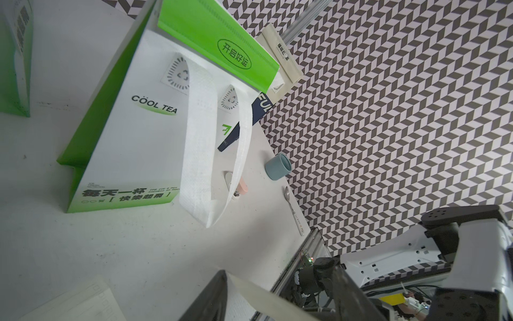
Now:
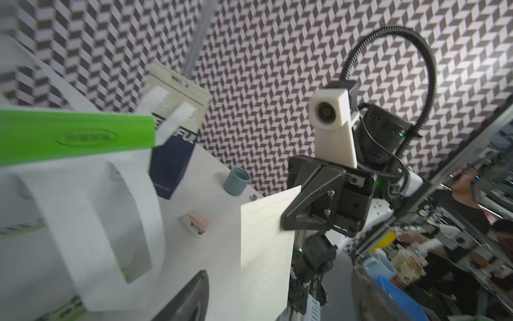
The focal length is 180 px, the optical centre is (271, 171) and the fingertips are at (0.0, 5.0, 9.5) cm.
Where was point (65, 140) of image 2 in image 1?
[222, 46]
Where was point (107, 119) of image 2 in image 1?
[254, 46]
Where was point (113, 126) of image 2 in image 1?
[254, 56]
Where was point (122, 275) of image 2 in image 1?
[210, 189]
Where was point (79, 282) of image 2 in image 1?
[186, 172]
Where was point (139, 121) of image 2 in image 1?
[270, 62]
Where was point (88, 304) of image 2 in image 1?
[181, 195]
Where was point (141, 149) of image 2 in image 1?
[254, 89]
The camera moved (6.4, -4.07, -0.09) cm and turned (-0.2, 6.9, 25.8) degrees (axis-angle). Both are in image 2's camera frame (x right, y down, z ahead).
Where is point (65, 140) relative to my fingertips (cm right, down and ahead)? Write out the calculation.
Match in image 1: (222, 46)
Lens distortion: small
Without the rotation = (222, 46) rotated by (0.2, -6.9, -25.8) degrees = (144, 78)
Disparity in x = 144 - 65 = 79 px
Pixels from centre = 144 - 271 = -127 px
Depth = (focal length * move right - pixels from centre * move ahead) / disparity = (180 * 6.4 - (-127) * (-0.09)) / 79 = (1152 - 11.43) / 79 = 1140.57 / 79 = 14.4 cm
Right of the camera = (x - centre x) * depth / focal length = (65 - 271) * 14.4 / 180 = -16.5 cm
Down from the camera = (y - centre y) * depth / focal length = (140 - 171) * 14.4 / 180 = -2.5 cm
Offset = (right, down, depth) - fingertips = (-16.5, -2.5, 14.4) - (0.0, 5.0, 9.5) = (-16.5, -7.5, 4.9) cm
Is that point where the fingertips would close? no
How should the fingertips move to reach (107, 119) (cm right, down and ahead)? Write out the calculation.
Match in image 1: (254, 46)
Lens distortion: small
Without the rotation = (254, 46) rotated by (0.2, -6.9, -25.8) degrees = (177, 66)
Disparity in x = 177 - 107 = 70 px
Pixels from centre = 177 - 271 = -94 px
Depth = (focal length * move right - pixels from centre * move ahead) / disparity = (180 * 6.4 - (-94) * (-0.09)) / 70 = (1152 - 8.46) / 70 = 1143.54 / 70 = 16.3 cm
Right of the camera: about -15.0 cm
Down from the camera: about -4.5 cm
Offset = (right, down, depth) - fingertips = (-15.0, -4.5, 16.3) - (0.0, 5.0, 9.5) = (-15.0, -9.5, 6.8) cm
Is that point where the fingertips would close? no
